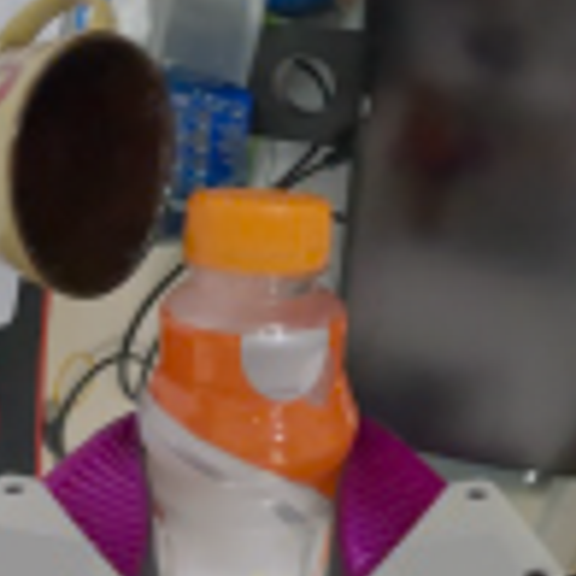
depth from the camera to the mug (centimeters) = 20
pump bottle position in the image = not visible
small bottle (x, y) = <243, 479>
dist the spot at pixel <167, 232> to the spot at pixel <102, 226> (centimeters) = 22
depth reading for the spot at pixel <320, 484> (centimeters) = 11
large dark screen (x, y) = <573, 79>
